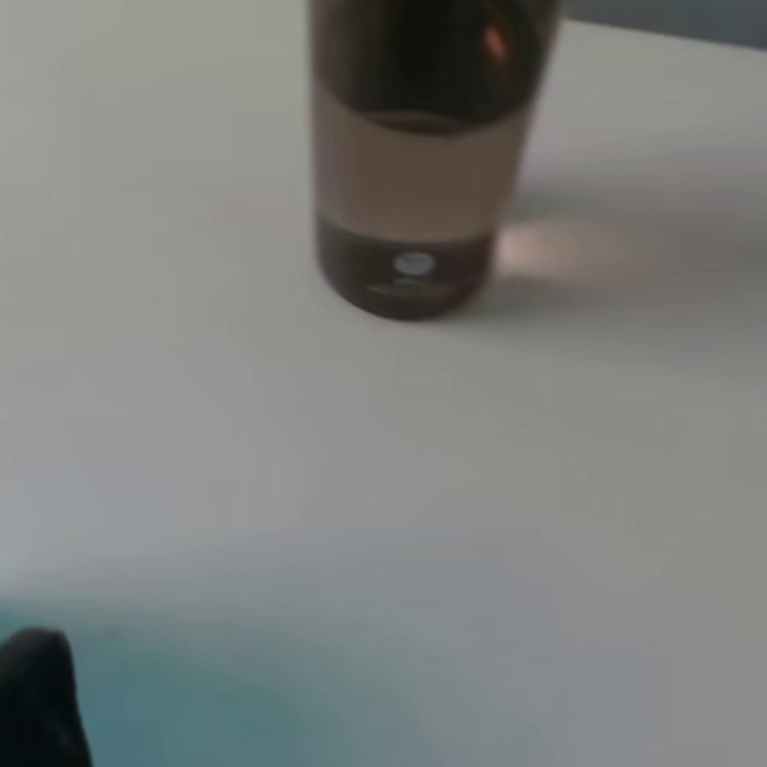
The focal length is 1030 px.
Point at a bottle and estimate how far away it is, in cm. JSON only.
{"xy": [429, 68], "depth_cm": 25.6}
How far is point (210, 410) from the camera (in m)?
0.337
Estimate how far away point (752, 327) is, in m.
0.380
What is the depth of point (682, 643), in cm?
31.9
